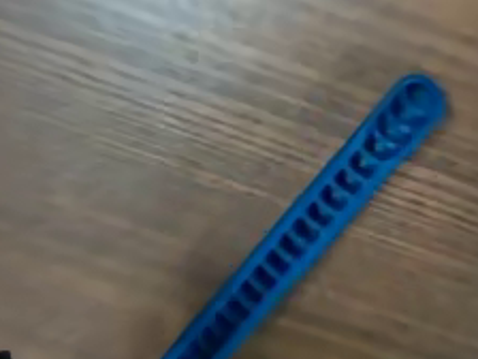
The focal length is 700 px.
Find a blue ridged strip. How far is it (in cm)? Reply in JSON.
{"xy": [408, 116], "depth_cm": 13.8}
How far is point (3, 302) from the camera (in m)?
0.16
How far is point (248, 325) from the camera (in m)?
0.15
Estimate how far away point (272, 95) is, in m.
0.14
